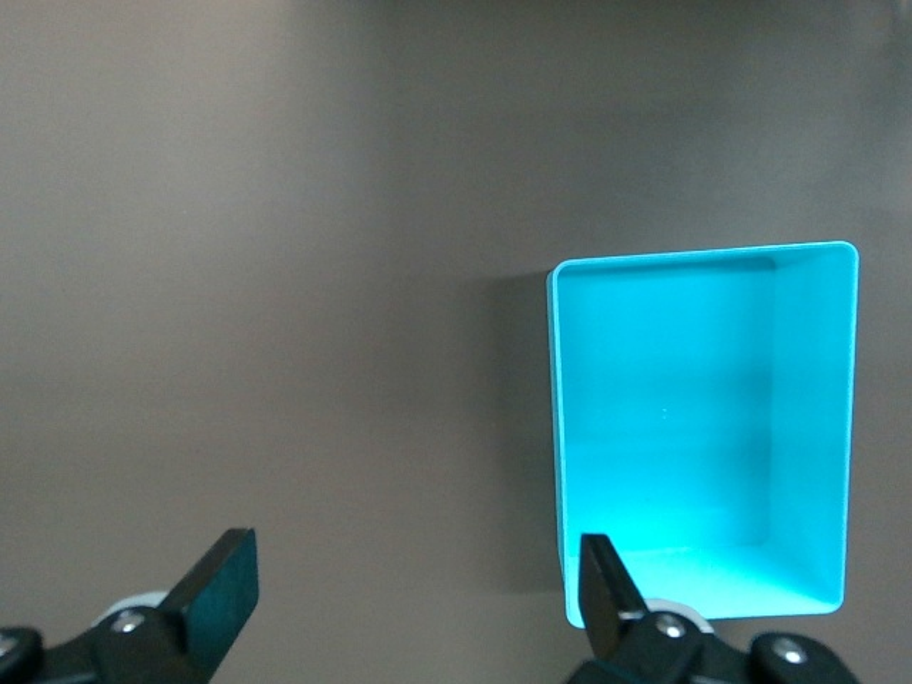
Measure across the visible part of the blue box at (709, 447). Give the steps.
Physical span ≈ 33.3 cm
Opposite edges: (701, 252), (717, 618)
Span in pixels = √((717 − 701)² + (618 − 252)²) = 366 px
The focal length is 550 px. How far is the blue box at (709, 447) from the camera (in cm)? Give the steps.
Depth = focal length × physical span / span in pixels = 550 × 33.3 / 366 = 50.0 cm
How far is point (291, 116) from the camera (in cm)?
51.4
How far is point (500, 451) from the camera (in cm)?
56.2
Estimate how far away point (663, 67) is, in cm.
50.4
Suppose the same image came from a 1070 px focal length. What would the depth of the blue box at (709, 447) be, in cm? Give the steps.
Depth = focal length × physical span / span in pixels = 1070 × 33.3 / 366 = 97.4 cm
